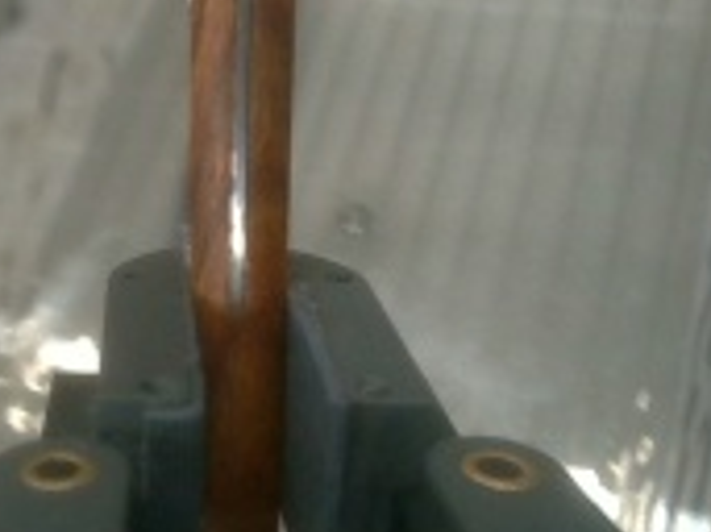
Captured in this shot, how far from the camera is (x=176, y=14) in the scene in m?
0.25

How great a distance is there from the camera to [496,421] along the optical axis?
203 millimetres

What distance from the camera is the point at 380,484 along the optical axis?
0.252 feet

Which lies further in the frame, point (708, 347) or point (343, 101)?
point (343, 101)

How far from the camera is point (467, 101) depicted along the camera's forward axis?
23.7 cm

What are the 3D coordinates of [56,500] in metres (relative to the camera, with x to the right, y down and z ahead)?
(-0.021, 0.017, 0.062)

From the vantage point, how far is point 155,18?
250 millimetres

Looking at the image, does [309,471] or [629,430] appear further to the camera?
[629,430]

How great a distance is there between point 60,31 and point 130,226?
0.07 meters

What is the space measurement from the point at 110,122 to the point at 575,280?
122 mm

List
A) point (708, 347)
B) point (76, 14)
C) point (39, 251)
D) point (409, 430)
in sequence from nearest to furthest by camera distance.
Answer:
point (409, 430) → point (708, 347) → point (39, 251) → point (76, 14)

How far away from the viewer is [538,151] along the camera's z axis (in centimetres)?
23.1

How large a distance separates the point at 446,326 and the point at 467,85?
66 mm

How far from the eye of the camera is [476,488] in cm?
7.2

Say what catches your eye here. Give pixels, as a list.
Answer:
- wooden-handled utensil (239, 76)

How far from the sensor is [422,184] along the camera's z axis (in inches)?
8.96

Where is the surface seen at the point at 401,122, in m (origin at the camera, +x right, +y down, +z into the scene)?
(0.010, -0.036, 0.235)
